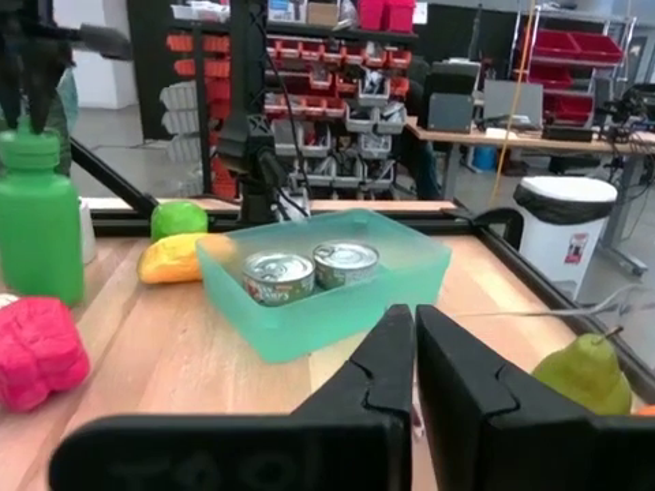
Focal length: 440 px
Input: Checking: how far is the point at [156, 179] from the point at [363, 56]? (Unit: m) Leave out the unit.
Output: 1.96
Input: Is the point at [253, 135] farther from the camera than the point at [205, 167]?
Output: No
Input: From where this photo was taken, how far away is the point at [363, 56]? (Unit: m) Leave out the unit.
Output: 2.13
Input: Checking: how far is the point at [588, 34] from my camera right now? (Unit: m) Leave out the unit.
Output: 4.18
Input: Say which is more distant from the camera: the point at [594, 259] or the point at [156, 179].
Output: point at [156, 179]
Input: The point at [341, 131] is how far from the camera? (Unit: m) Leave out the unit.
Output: 2.30
